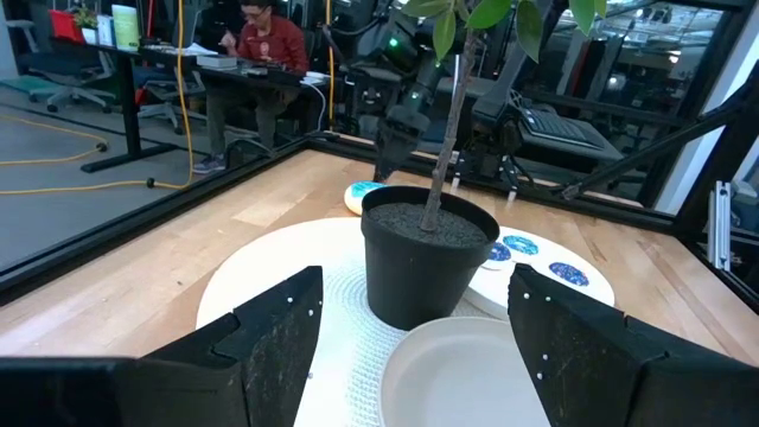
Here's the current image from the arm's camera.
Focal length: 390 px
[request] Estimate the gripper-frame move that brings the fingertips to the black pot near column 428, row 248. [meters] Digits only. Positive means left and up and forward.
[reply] (-0.023, -0.064, 0.165)
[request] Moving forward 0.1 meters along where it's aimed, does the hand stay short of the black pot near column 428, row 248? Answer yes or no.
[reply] yes
